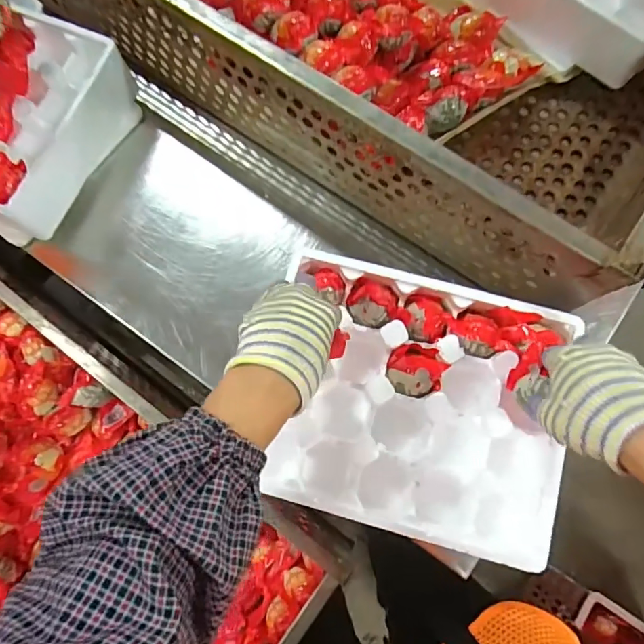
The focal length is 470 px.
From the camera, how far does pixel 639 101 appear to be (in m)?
0.588

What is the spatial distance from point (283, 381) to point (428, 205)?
0.248 meters

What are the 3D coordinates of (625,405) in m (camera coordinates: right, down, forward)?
(0.194, 0.054, 0.302)

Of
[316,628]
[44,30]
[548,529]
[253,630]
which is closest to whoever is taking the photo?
[548,529]

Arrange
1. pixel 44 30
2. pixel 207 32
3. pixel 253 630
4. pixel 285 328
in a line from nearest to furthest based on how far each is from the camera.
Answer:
pixel 285 328, pixel 207 32, pixel 44 30, pixel 253 630

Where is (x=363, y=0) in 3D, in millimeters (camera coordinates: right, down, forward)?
(47, -371, 544)

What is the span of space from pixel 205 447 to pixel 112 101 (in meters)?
0.470

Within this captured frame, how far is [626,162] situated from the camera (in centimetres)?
57.3

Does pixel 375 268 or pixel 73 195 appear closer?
pixel 375 268

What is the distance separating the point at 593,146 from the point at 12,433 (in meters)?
0.842

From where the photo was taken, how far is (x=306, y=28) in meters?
0.529

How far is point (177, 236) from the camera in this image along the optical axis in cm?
57.8

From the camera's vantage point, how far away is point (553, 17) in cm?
56.5

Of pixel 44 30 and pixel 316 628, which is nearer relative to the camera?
pixel 44 30

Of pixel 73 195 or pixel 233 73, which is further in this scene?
pixel 73 195

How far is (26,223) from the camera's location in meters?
0.525

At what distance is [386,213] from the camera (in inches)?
21.31

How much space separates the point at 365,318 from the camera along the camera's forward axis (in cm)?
46.8

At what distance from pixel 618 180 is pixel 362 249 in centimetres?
31.8

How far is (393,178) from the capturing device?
1.526 feet

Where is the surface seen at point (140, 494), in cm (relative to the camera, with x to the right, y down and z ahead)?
(-9.7, 9.2, 25.3)

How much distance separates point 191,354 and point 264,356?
9.43 inches

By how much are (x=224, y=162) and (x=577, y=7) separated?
0.451m
